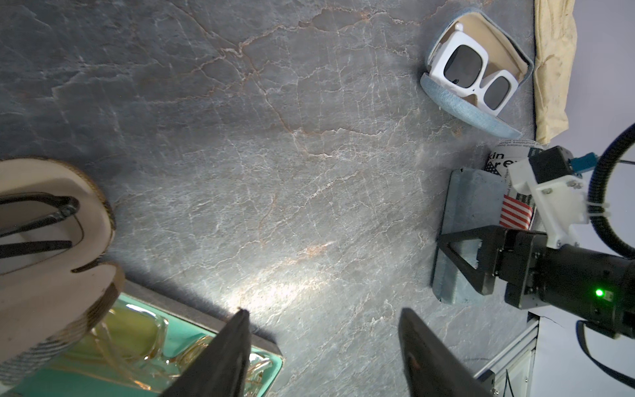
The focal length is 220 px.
Operator: In the left-right direction, how far is the flag-printed can @ 515,212 from the fingers? Tell me briefly.
Robot: 9.9 in to the right or so.
Operator: How far in front of the tool tip does the flag-printed can @ 515,212 sit along the tool axis, ignoring sideways offset? Tell me briefly.
Robot: Estimated 7.2 in.
